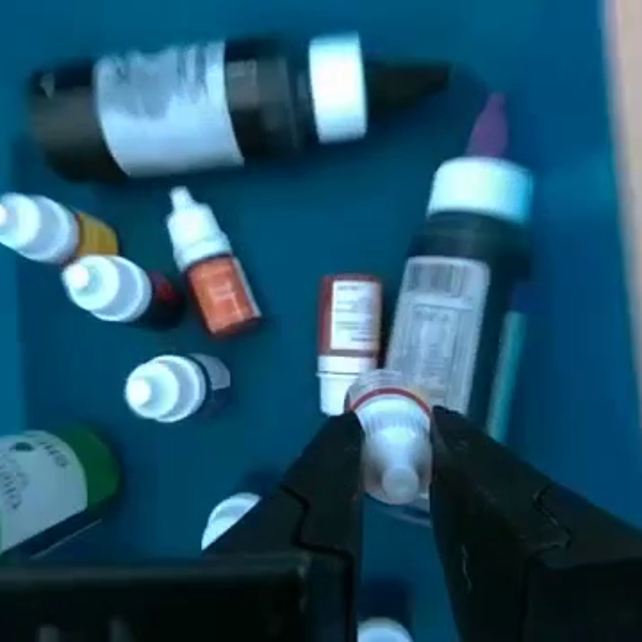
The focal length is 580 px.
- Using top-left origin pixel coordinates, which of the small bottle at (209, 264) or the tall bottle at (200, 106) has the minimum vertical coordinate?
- The tall bottle.
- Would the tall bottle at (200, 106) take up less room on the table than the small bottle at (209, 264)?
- No.
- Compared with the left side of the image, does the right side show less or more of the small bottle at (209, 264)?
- Less.
